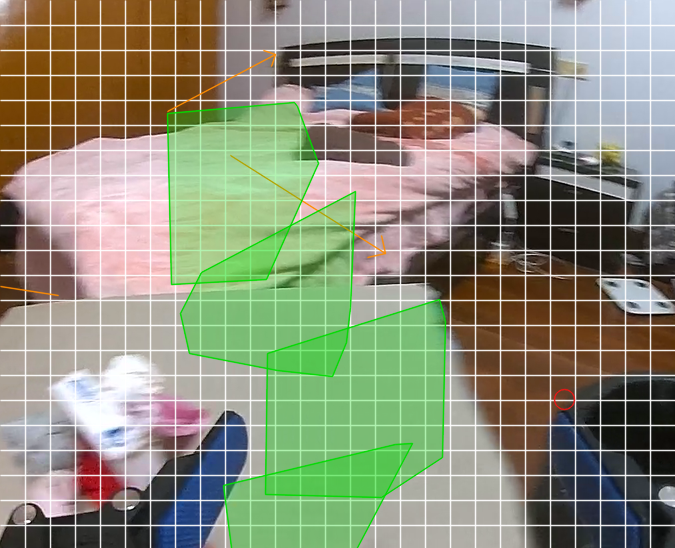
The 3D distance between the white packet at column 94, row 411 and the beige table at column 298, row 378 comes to seventeen centimetres.
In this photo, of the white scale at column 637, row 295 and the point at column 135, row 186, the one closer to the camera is the point at column 135, row 186.
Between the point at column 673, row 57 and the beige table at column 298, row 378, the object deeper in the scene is the point at column 673, row 57.
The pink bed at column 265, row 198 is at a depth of seventy-nine centimetres.
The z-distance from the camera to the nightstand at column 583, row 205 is one hundred fifty-three centimetres.
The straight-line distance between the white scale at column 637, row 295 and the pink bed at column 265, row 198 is one hundred fifty centimetres.
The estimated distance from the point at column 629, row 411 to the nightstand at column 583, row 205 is one hundred fifty-five centimetres.
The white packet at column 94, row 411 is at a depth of twenty-three centimetres.
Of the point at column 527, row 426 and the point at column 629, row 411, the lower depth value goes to the point at column 629, row 411.
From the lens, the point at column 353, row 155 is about one hundred eight centimetres away.
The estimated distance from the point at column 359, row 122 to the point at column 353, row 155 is sixty-six centimetres.
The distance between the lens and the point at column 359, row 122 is one hundred sixty-five centimetres.
